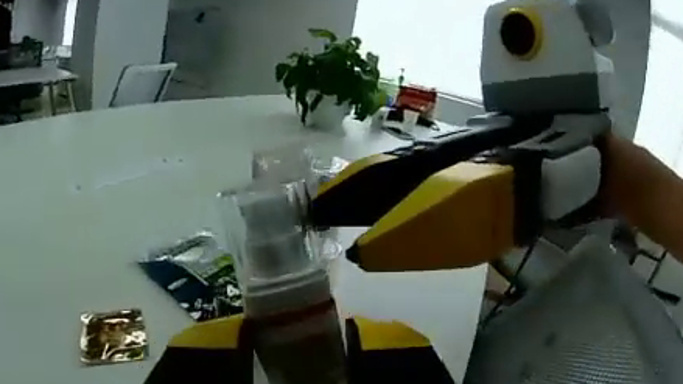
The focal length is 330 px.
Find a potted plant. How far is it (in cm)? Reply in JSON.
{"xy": [332, 83], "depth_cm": 101.1}
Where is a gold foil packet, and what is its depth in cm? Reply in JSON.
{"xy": [114, 336], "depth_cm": 23.1}
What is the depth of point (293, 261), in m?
0.094
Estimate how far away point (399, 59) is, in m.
2.358
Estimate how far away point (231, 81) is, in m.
3.120
